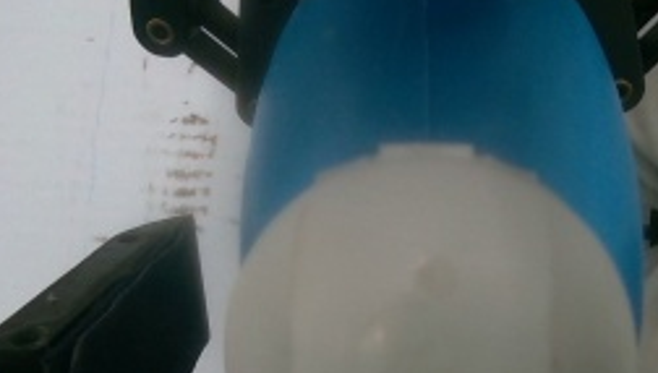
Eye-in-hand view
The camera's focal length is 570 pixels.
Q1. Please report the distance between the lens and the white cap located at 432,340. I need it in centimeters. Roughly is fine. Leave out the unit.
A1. 5

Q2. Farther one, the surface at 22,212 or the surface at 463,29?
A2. surface at 22,212

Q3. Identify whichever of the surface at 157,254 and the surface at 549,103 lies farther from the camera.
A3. surface at 157,254

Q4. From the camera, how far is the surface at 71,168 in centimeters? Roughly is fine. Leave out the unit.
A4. 38

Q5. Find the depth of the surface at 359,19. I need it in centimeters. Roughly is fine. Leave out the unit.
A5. 8

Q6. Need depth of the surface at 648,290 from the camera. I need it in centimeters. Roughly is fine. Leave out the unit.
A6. 45

